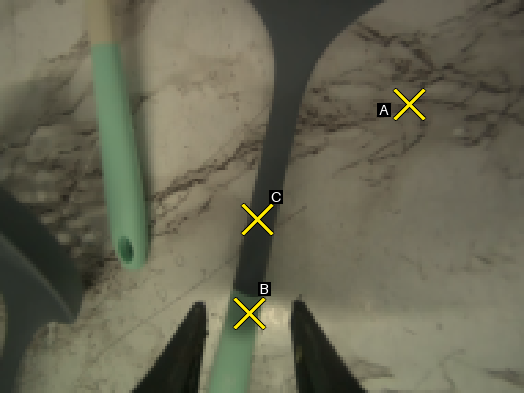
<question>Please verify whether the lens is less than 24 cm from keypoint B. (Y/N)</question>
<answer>Y</answer>
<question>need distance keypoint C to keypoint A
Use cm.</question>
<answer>8.7</answer>
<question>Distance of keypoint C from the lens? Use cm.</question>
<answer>11.2</answer>
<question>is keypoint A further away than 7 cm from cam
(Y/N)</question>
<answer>Y</answer>
